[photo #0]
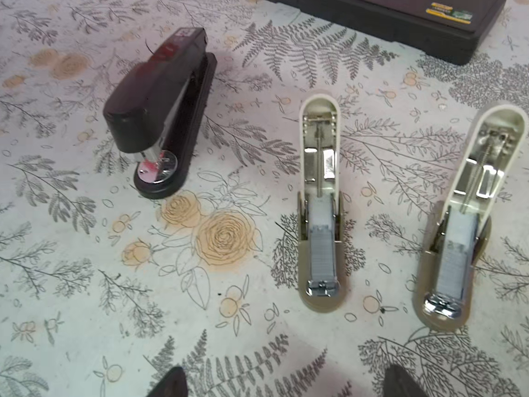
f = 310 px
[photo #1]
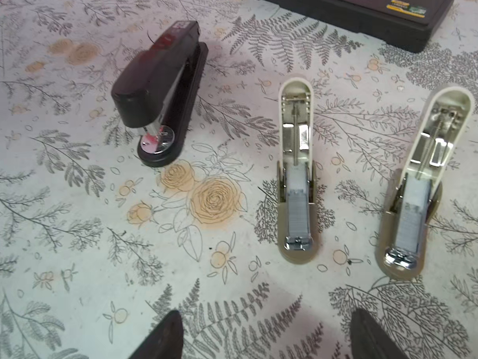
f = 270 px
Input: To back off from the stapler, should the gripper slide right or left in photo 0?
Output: Right.
